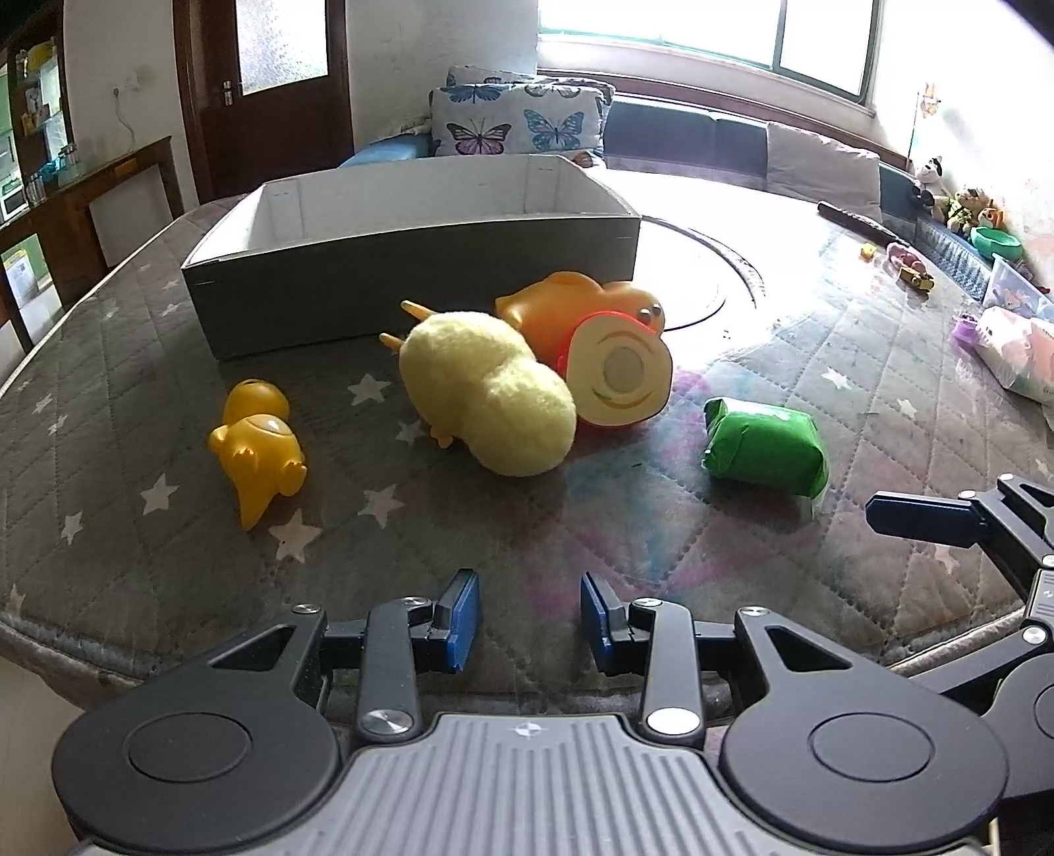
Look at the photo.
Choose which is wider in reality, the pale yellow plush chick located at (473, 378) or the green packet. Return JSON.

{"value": "pale yellow plush chick"}

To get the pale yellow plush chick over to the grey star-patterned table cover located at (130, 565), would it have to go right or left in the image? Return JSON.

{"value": "left"}

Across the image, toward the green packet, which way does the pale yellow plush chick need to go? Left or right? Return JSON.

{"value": "right"}

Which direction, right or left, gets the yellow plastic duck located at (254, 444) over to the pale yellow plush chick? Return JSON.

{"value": "right"}

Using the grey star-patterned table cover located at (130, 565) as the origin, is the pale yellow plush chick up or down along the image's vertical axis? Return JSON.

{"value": "up"}

